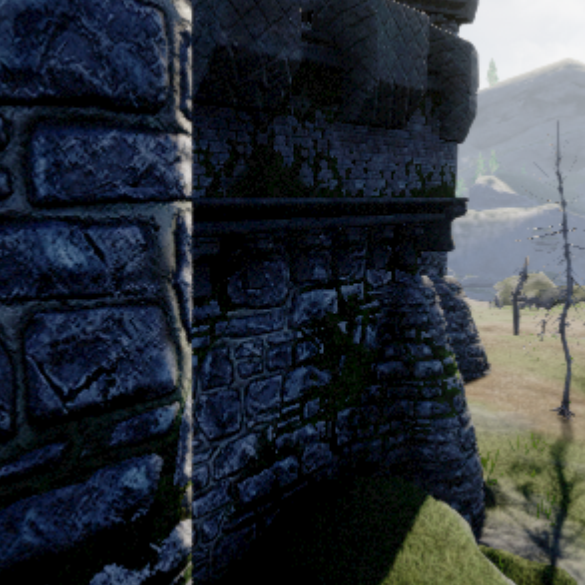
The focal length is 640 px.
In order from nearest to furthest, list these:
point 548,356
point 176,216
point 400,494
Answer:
point 176,216
point 400,494
point 548,356

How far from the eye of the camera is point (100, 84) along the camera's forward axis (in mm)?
2285

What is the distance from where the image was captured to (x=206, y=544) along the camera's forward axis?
10.1 meters

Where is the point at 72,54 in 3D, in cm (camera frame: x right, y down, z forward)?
(-71, -80, 220)

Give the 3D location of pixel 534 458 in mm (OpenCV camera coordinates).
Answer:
(6026, 4056, 15388)

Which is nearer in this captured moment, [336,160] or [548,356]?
[336,160]

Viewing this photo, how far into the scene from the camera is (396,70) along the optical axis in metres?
9.65

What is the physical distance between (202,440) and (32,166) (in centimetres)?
793

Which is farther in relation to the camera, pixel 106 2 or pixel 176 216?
pixel 176 216

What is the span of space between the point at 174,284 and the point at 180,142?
0.56 metres

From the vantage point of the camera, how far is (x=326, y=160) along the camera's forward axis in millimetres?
9926

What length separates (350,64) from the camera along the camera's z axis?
9.72 metres

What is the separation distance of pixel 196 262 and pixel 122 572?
21.2ft

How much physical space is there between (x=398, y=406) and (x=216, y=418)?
4.20m

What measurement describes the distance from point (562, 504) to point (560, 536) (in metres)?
1.13

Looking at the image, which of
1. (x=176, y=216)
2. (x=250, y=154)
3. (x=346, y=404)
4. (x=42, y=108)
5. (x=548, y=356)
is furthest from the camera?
(x=548, y=356)

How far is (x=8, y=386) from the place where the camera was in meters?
2.25

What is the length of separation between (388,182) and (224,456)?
5.25 metres

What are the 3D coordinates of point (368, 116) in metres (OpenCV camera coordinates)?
(1.25, -2.82, 9.91)

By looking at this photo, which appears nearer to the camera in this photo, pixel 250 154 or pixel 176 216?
pixel 176 216

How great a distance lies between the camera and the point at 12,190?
2150mm

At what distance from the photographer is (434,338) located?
12647 millimetres

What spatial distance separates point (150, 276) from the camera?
8.35 feet
